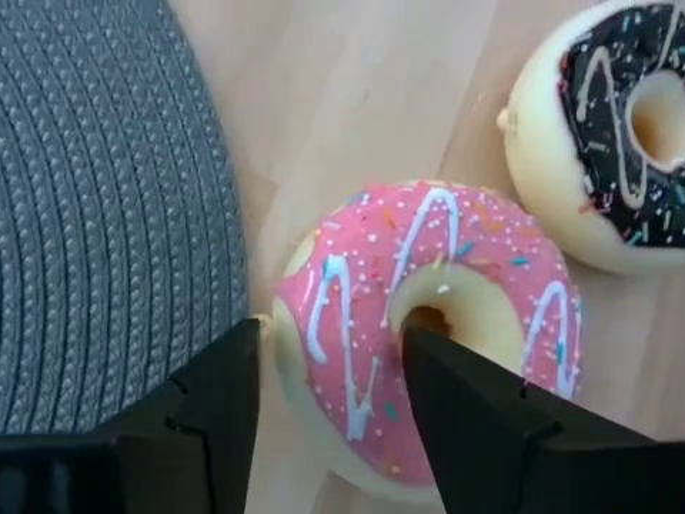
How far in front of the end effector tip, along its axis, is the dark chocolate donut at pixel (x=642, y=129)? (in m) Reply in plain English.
Depth-wise, along the approach, the dark chocolate donut at pixel (x=642, y=129) lies in front of the fingers by 0.048 meters.

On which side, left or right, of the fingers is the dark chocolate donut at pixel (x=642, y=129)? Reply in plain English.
To line up with the dark chocolate donut at pixel (x=642, y=129), the gripper must shift right.

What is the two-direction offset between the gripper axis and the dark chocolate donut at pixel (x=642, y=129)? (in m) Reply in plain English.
To center the dark chocolate donut at pixel (x=642, y=129) on the tool axis, the gripper moves 0.095 meters to the right and 0.046 meters up.

